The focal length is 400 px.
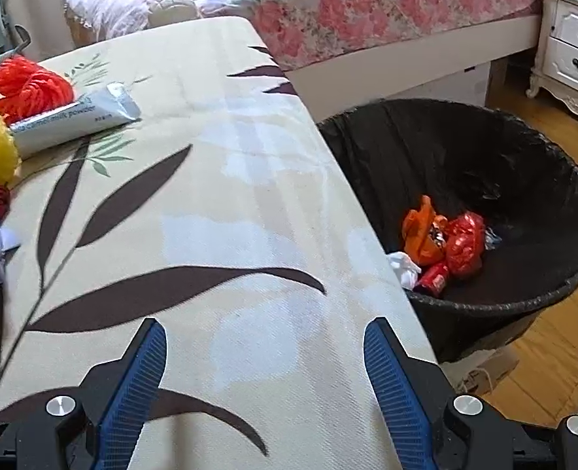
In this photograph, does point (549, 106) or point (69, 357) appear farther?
point (549, 106)

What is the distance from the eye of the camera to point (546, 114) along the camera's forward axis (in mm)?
1482

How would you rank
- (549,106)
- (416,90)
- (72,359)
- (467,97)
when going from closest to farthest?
1. (72,359)
2. (416,90)
3. (467,97)
4. (549,106)

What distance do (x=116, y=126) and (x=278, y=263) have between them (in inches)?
6.65

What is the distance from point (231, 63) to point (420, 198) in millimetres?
236

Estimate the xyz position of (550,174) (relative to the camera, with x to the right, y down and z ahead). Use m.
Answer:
(0.257, -0.057, 0.332)

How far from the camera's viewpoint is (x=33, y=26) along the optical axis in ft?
7.04

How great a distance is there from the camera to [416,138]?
409 millimetres

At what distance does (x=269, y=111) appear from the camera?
0.26m

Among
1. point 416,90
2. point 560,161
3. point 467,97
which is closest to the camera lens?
point 560,161

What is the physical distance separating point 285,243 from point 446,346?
5.91 inches

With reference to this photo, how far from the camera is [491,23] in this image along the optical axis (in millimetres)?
1184

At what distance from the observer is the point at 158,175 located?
21.4 cm

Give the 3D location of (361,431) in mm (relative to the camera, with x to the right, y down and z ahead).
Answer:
(25, 64, 120)

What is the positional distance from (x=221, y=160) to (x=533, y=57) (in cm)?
199.9

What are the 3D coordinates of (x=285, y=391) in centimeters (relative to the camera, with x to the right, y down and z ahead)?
(-0.1, 5.3, 13.0)

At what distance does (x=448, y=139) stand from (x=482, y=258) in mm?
135

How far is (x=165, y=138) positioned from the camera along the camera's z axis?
24.1 cm

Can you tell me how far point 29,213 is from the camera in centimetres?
19.6

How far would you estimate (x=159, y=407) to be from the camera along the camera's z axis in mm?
123

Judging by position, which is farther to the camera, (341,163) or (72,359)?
(341,163)

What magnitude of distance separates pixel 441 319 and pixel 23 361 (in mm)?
219

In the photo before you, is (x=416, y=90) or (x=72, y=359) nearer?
(x=72, y=359)
